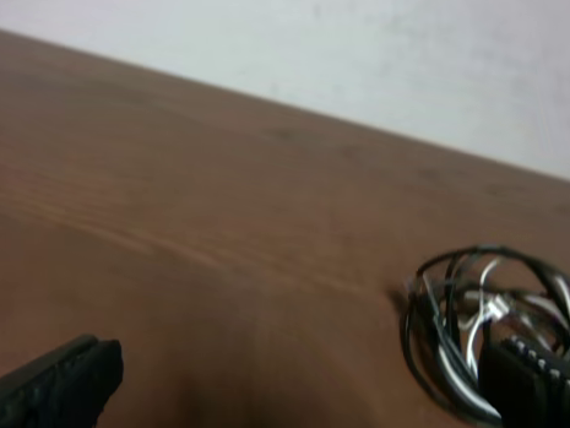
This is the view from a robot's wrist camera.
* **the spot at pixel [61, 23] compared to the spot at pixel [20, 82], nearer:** spot at pixel [20, 82]
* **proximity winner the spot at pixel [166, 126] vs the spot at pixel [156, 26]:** spot at pixel [166, 126]
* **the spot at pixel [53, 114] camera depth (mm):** 450
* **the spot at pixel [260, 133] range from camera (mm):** 514
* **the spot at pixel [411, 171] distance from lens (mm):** 516
